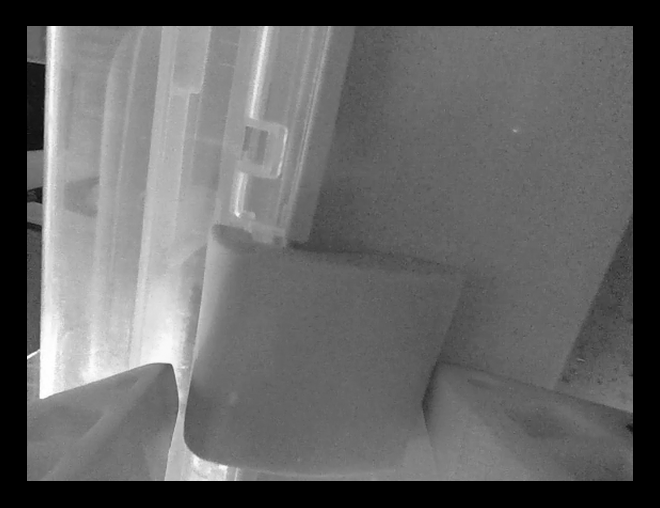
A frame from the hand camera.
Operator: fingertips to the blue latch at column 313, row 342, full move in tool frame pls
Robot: 2 mm right, 20 mm up and 9 mm back, gripper frame.
